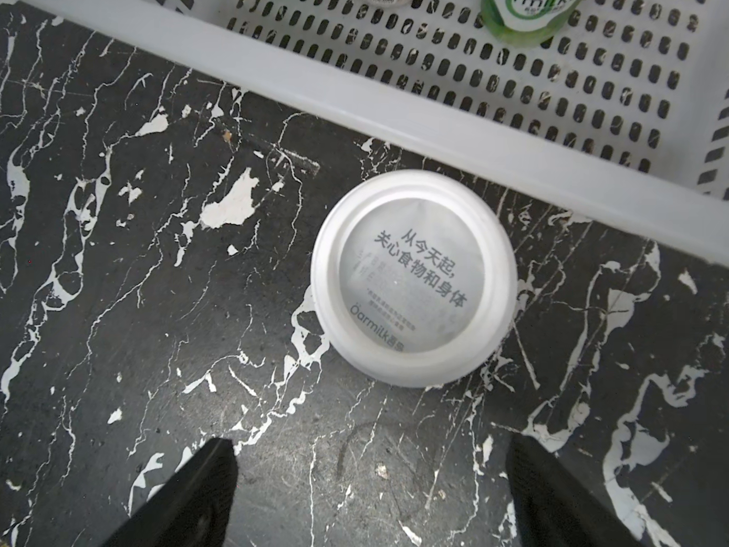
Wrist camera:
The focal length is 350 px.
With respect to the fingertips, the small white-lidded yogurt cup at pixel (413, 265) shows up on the right side of the frame.
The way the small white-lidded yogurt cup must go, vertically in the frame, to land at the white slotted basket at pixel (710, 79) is up.
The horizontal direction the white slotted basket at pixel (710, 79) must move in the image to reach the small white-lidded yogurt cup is left.
